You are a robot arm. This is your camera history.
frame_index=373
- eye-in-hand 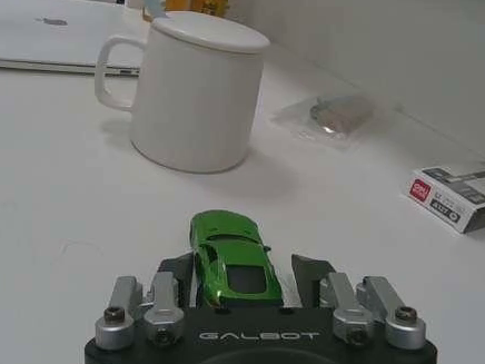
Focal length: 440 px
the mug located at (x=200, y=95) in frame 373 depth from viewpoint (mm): 284
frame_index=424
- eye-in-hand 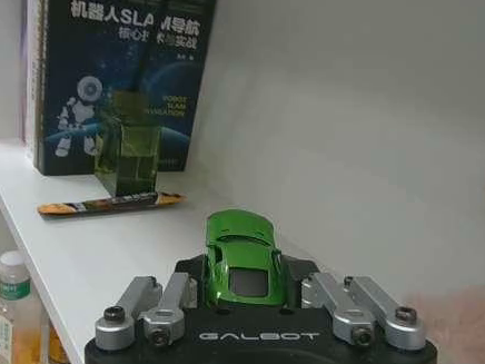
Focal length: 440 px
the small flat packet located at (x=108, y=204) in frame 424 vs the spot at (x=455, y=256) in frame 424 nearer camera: spot at (x=455, y=256) in frame 424
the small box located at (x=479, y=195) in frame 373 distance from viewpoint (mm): 336
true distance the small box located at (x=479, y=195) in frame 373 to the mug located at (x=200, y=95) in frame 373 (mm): 224
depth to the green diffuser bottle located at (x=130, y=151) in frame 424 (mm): 458
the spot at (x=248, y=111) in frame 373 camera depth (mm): 310
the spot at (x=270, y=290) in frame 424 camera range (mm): 195
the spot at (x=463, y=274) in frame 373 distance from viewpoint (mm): 281
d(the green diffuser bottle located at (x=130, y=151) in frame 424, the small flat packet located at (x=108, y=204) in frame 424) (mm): 60
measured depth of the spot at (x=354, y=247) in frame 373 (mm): 279
